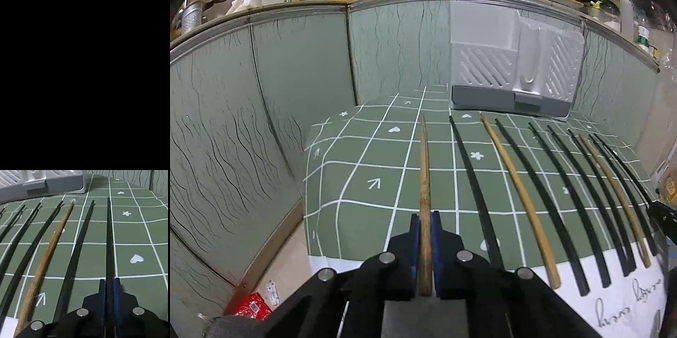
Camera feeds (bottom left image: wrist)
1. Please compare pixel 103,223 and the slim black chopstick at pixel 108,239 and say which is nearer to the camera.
The slim black chopstick at pixel 108,239
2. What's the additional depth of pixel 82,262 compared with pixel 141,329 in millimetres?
90 millimetres
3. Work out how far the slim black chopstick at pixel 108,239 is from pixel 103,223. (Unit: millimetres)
38 millimetres
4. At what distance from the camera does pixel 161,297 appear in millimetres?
116 millimetres
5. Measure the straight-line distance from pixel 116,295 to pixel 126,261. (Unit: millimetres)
62 millimetres
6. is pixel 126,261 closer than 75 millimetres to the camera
No
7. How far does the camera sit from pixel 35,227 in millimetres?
214 millimetres
